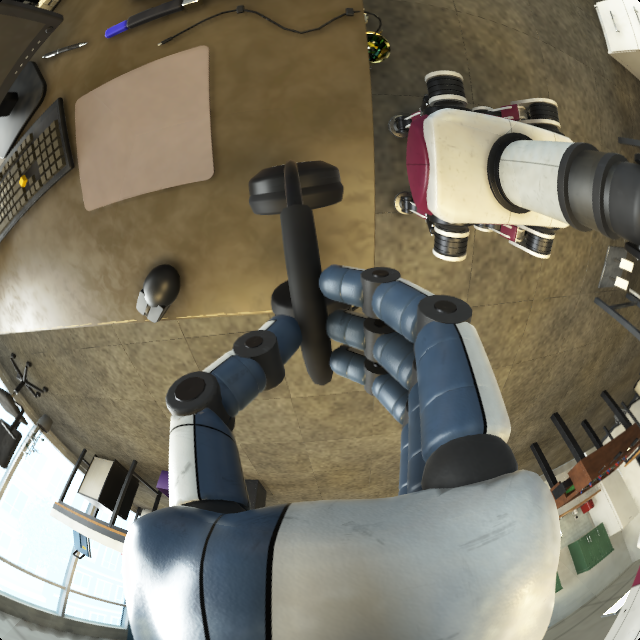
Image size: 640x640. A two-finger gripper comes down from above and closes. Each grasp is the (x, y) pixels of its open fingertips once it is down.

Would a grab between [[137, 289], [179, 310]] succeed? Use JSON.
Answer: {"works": true}

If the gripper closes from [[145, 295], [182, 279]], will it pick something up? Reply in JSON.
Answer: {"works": false, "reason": "finger_hits_object"}

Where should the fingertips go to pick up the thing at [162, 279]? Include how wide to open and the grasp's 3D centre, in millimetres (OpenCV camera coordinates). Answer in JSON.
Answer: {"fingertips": [[141, 279], [179, 306]], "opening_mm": 80, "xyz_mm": [-257, -44, 384]}

